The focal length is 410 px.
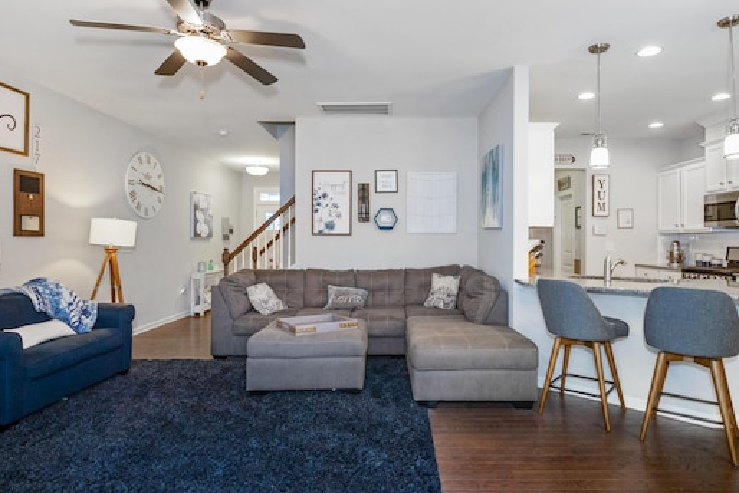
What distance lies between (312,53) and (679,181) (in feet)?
16.4

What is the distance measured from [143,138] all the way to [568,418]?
5.88m

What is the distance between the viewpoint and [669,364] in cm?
266

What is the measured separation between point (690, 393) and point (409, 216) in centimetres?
318

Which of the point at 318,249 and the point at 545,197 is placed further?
the point at 318,249

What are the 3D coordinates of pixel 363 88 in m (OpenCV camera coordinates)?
(-0.06, -1.57, 3.98)

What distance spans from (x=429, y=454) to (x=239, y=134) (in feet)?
16.1

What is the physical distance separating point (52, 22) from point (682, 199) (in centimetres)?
672

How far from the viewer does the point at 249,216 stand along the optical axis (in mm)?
9237

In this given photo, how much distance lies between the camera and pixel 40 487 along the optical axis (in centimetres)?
223

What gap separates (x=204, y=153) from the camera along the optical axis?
7.02m

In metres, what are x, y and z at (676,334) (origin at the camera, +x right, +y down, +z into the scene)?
(1.81, 0.51, 2.33)

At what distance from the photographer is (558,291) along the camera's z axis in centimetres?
277

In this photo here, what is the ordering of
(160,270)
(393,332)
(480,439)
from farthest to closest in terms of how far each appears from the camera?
1. (160,270)
2. (393,332)
3. (480,439)

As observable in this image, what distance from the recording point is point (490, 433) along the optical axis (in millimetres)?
2667

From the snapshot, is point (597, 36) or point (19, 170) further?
point (19, 170)

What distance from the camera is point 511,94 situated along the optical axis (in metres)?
3.44

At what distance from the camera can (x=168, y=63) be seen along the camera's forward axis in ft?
9.02

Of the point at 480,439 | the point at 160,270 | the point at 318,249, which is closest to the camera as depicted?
the point at 480,439

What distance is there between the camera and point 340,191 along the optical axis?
5065 mm

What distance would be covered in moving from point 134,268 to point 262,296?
7.34ft

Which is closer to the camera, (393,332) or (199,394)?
(199,394)

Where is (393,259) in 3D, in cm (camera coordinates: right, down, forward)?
(31, 15, 509)
